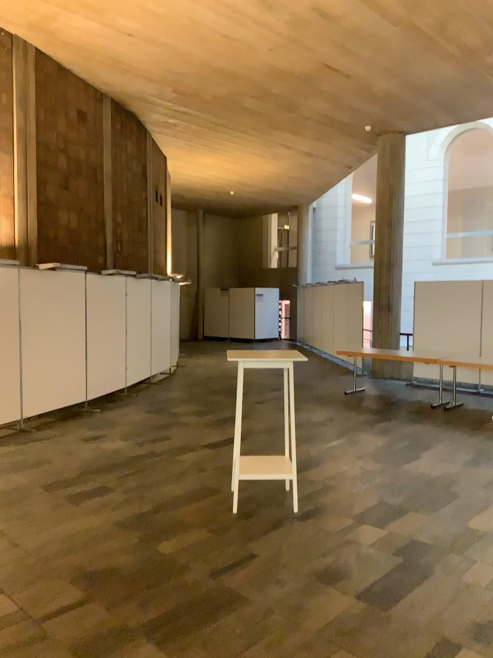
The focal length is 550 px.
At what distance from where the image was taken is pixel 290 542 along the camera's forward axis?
3.63 m

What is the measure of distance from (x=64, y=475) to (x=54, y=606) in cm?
206

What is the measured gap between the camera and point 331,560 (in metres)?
3.39

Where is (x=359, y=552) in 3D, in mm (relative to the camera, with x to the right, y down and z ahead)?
(728, 1474, 3494)

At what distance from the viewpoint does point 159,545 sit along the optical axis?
3566 millimetres

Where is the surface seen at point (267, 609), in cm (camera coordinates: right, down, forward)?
(11, 150, 285)

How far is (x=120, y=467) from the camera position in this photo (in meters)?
4.99

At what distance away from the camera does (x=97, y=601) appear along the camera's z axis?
2896 mm

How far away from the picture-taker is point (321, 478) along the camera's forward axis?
482 centimetres

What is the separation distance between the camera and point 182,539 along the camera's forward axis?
3.64 m

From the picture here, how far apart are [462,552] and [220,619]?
1685 mm

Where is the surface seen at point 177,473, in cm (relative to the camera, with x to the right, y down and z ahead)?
(-61, 135, 489)

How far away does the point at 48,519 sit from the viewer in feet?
12.9

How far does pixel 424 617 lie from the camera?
2805 mm
